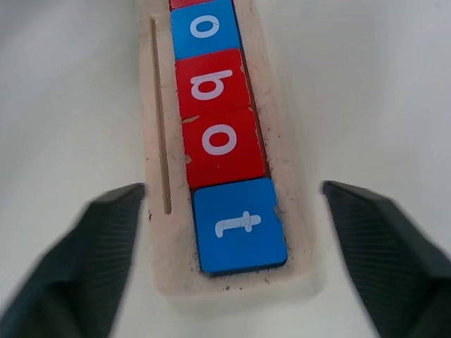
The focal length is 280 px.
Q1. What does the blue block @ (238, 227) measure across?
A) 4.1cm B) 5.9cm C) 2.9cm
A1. C

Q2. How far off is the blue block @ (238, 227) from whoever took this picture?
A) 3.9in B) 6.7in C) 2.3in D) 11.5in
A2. A

